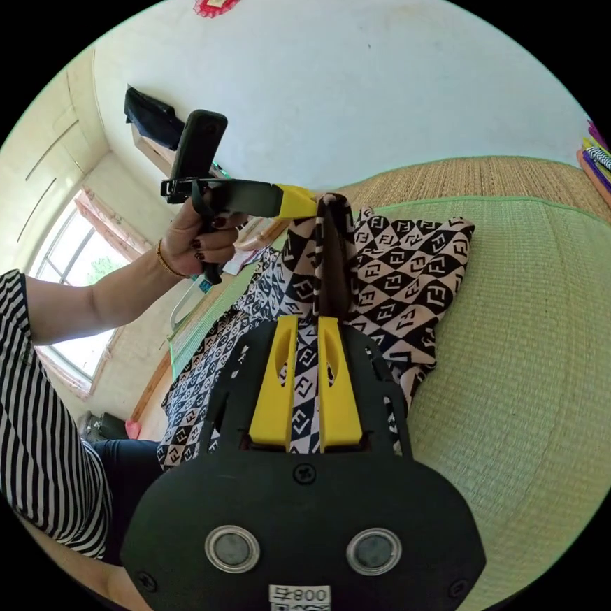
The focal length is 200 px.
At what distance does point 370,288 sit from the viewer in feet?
0.769

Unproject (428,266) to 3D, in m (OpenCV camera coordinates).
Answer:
(0.133, -0.045, 0.189)

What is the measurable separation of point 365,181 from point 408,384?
626 millimetres

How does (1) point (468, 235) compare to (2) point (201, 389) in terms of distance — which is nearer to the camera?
(1) point (468, 235)

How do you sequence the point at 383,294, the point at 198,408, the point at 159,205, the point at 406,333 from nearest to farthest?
the point at 406,333 < the point at 383,294 < the point at 198,408 < the point at 159,205

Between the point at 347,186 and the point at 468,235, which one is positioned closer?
the point at 468,235

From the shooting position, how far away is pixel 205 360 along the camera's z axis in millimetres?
424

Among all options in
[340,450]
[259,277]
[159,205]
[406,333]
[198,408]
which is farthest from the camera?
[159,205]

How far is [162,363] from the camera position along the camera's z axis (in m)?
2.346

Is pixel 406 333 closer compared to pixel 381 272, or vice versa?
pixel 406 333

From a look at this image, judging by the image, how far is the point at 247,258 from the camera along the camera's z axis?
752mm

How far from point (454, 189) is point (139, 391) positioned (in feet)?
12.163

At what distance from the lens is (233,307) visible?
1.597 feet

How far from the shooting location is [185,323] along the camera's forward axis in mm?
813

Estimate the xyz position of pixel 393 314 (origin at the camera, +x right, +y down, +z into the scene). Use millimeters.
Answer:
(89, 8, 188)

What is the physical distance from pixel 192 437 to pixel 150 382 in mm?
3086

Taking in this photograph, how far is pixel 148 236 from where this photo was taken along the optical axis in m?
2.060

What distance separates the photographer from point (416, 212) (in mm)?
296

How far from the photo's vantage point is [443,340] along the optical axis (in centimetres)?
15.3

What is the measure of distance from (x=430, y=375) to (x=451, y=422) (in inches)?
1.79

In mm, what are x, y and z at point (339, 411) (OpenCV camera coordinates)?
(13, 39, 65)

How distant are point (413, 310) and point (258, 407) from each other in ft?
0.523

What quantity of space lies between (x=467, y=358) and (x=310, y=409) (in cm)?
15.7
